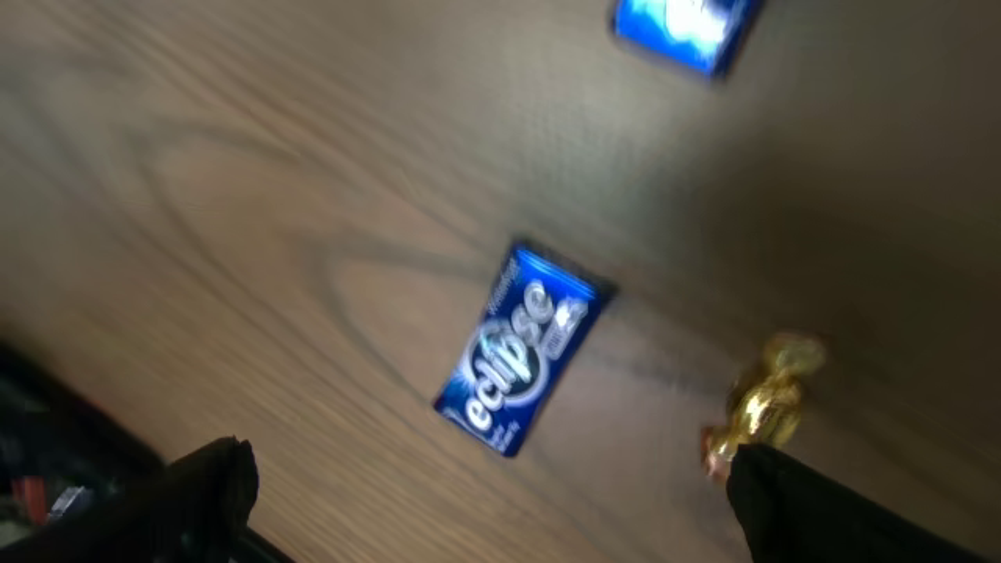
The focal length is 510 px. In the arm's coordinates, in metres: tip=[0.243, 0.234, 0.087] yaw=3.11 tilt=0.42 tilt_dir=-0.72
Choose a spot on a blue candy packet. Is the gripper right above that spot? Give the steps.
Blue candy packet: at (520, 347)
Where the gripper would land: (578, 326)
Error right in the picture ~ -0.020 m
Error up in the picture ~ -0.011 m
Picture right, in the arm's axes = (cos(yaw), sin(yaw)) = (cos(3.11), sin(3.11)) = (-1.000, 0.032)
Picture up, in the arm's axes = (-sin(yaw), cos(yaw)) = (-0.032, -1.000)
Move = error right * picture right + error up * picture up = -0.020 * (-1.000, 0.032) + (-0.011) * (-0.032, -1.000) = (0.020, 0.010) m
Goal = tip + move = (0.243, 0.234) + (0.020, 0.010) = (0.263, 0.244) m
Distance to move = sqrt(0.020**2 + 0.010**2) = 0.022 m
Lined up (within 0.02 m)? 0.022 >= 0.02, so no
